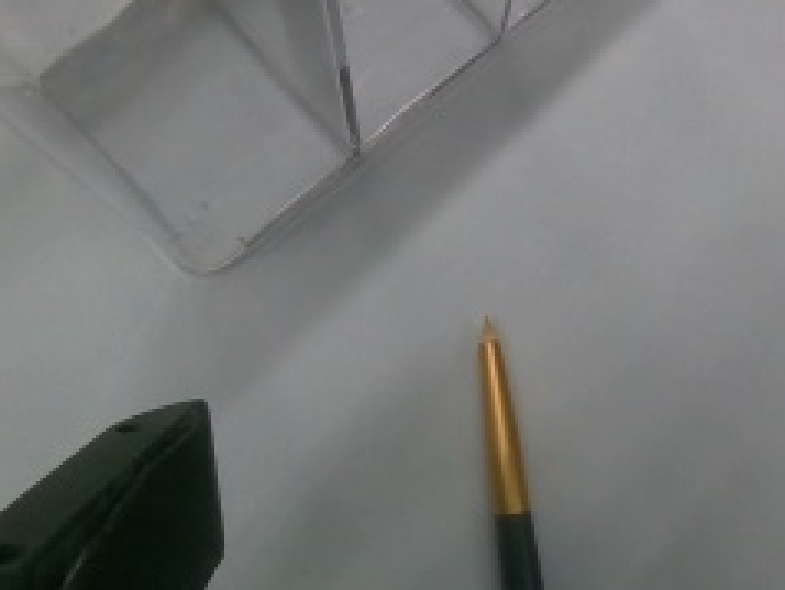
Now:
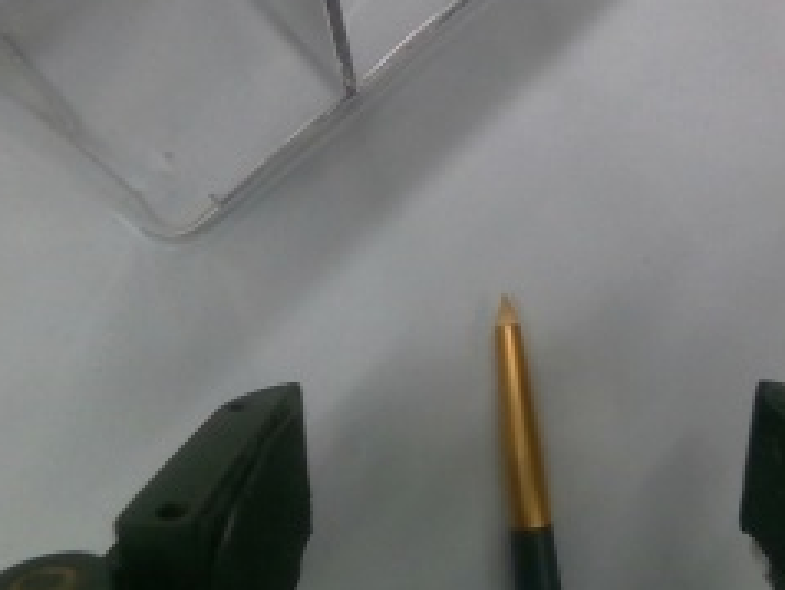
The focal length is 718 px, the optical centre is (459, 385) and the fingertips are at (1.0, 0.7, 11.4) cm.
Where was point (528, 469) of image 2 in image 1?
[510, 464]
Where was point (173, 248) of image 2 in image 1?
[206, 282]
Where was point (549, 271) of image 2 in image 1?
[524, 297]
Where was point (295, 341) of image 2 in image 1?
[310, 359]
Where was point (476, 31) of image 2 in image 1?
[460, 104]
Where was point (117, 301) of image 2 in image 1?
[156, 326]
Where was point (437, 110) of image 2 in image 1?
[427, 167]
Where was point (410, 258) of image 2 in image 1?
[407, 288]
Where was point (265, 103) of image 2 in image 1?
[284, 163]
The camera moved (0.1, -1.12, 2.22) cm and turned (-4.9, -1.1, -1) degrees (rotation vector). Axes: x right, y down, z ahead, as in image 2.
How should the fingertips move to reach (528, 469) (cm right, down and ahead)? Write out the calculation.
Same point in image 1: (510, 464)
Lens distortion: small
With the camera's turn undone = (510, 464) rotated by (4.9, 1.1, 1) degrees = (523, 403)
Shift in y = 403 - 469 = -66 px
Pixels from centre = 403 - 385 = 18 px
Depth = (focal length * move down - pixels from centre * move ahead) / shift = (718 * (-1.12) - 18 * 2.22) / (-66) = (-804.16 - 39.96) / (-66) = -844.12 / (-66) = 12.8 cm
Right of the camera = (x - centre x) * depth / focal length = (528 - 459) * 12.8 / 718 = 1.2 cm
Down from the camera = (y - centre y) * depth / focal length = (469 - 385) * 12.8 / 718 = 1.5 cm
Offset = (right, down, depth) - fingertips = (1.2, 1.5, 12.8) - (1.0, 0.7, 11.4) = (0.2, 0.8, 1.4) cm
Between the fingers? maybe
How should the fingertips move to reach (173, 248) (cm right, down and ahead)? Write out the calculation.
Same point in image 1: (206, 282)
Lens distortion: small
With the camera's turn undone = (206, 282) rotated by (4.9, 1.1, 1) degrees = (220, 215)
Shift in x = 220 - 173 = 47 px
Pixels from centre = 220 - 459 = -239 px
Depth = (focal length * move right - pixels from centre * move ahead) / shift = (718 * 0.1 - (-239) * 2.22) / 47 = (71.8 - (-530.58)) / 47 = 602.38 / 47 = 12.8 cm
Right of the camera = (x - centre x) * depth / focal length = (173 - 459) * 12.8 / 718 = -5.1 cm
Down from the camera = (y - centre y) * depth / focal length = (248 - 385) * 12.8 / 718 = -2.4 cm
Offset = (right, down, depth) - fingertips = (-5.1, -2.4, 12.8) - (1.0, 0.7, 11.4) = (-6.1, -3.1, 1.4) cm
Between the fingers? no
